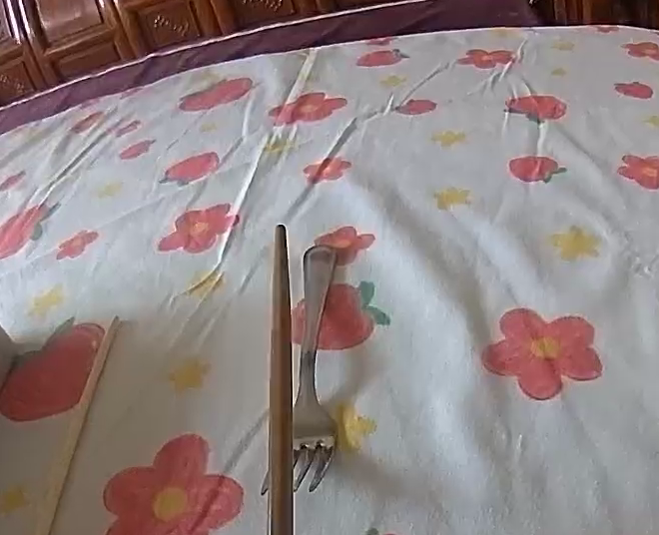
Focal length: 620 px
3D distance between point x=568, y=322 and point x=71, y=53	56.9 in
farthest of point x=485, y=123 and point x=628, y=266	Point x=485, y=123
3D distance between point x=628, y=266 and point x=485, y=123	7.3 in
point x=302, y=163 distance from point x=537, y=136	6.8 in
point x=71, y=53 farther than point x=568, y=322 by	43.4 in
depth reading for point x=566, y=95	18.6 in
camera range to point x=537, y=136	16.6 in
